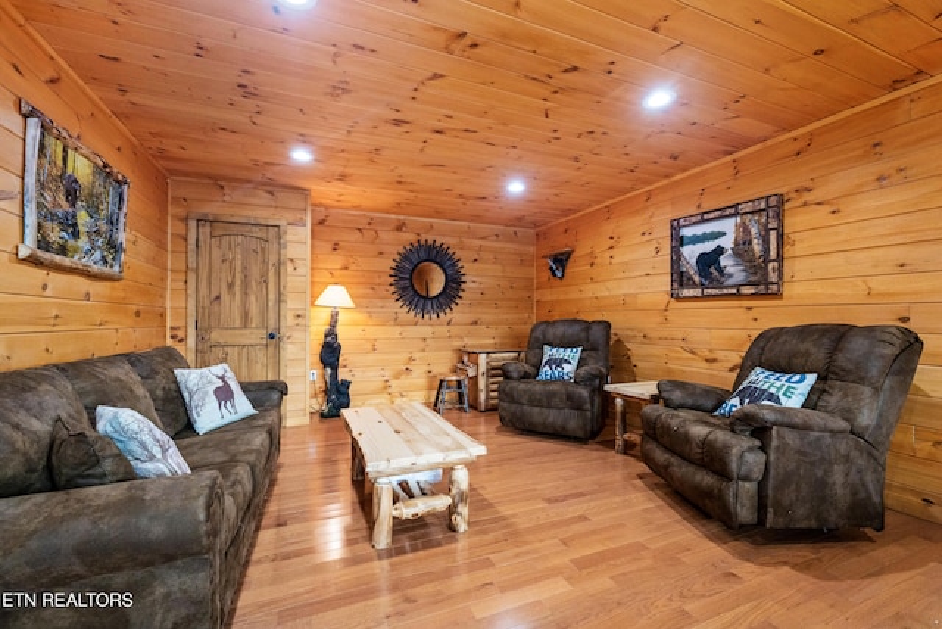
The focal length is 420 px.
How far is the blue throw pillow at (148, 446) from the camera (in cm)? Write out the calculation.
Endpoints: (96, 407), (191, 472)
Physical size: about 41.2 cm
Size in pixels = sqrt((191 - 96)^2 + (472 - 407)^2) = 115 px
Depth = focal length * physical size / size in pixels = 420 * 41.2 / 115 = 150.5 cm
